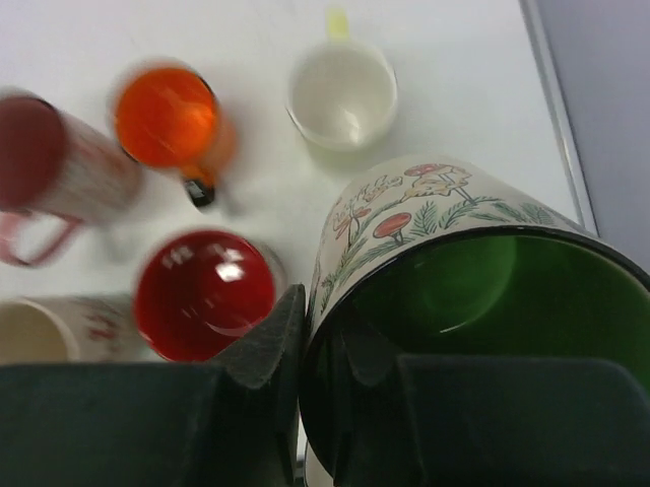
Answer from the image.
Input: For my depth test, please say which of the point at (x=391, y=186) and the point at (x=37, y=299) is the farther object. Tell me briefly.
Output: Probably the point at (x=37, y=299).
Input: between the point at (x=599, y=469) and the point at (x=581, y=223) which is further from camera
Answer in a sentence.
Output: The point at (x=581, y=223) is deeper.
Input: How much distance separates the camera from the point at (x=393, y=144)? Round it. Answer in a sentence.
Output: It's about 40cm away.
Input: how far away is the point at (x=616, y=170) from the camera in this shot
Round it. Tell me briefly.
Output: 40cm.
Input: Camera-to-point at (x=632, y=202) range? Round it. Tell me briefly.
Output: Looks like 39cm.
